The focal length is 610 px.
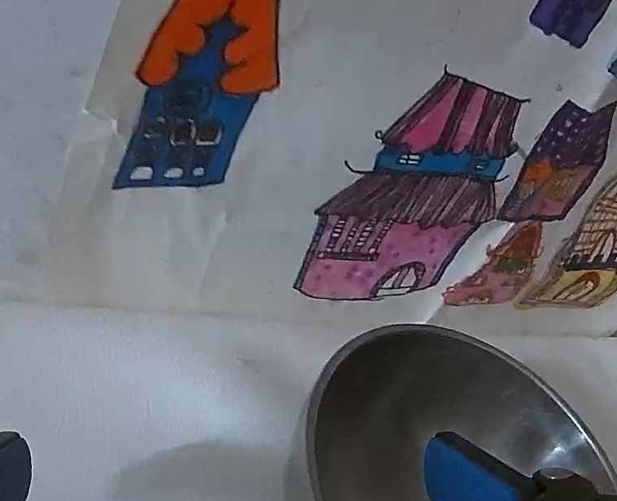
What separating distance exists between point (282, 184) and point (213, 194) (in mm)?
24

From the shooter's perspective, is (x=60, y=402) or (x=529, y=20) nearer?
(x=60, y=402)

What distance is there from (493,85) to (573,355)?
0.658 feet

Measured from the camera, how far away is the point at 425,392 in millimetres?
199

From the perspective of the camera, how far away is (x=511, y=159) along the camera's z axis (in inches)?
9.42

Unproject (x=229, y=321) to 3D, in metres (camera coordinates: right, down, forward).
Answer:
(-0.031, 0.028, 0.238)

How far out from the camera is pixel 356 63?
188 mm

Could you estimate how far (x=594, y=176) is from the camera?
273 millimetres

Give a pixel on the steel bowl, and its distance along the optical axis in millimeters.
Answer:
[393, 456], 188 millimeters

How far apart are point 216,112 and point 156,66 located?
0.025 meters

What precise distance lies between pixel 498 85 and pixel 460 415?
118mm

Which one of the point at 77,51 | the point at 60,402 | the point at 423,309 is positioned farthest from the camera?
the point at 423,309

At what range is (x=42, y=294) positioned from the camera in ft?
0.663

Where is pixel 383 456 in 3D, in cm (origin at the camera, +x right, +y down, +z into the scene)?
(2.5, 6.4, 18.6)

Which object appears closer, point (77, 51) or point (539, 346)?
point (77, 51)

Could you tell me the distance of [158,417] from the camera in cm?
19.0

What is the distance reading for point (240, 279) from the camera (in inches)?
9.23

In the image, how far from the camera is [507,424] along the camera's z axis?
0.197 meters
